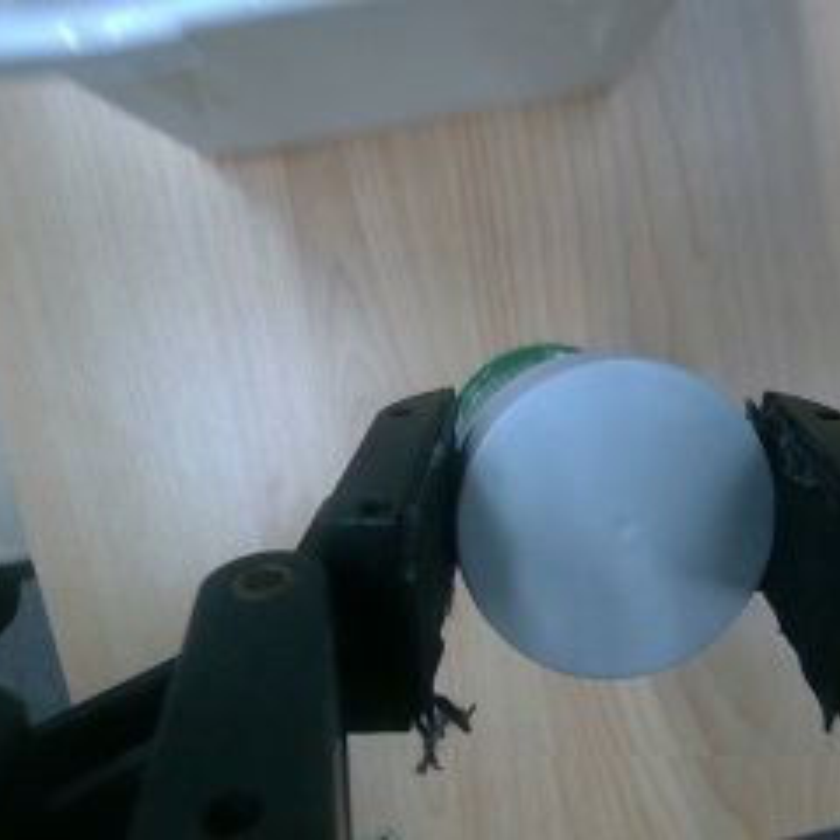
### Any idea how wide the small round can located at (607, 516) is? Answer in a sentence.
The width across the small round can located at (607, 516) works out to 3.8 centimetres.

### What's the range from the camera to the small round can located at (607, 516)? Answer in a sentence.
From where the picture was taken, the small round can located at (607, 516) is about 8.9 centimetres away.

